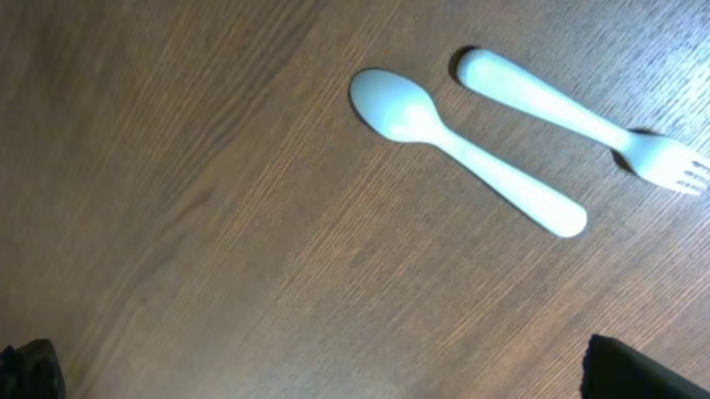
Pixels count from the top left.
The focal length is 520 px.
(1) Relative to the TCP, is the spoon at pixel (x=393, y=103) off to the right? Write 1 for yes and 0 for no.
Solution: 1
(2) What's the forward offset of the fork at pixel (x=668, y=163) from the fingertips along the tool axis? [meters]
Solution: 0.186m
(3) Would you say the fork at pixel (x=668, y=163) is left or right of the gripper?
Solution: right
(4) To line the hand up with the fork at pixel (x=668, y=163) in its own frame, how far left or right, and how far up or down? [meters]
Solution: right by 0.194m, down by 0.036m
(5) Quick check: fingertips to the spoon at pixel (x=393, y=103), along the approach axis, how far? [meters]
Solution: 0.203m
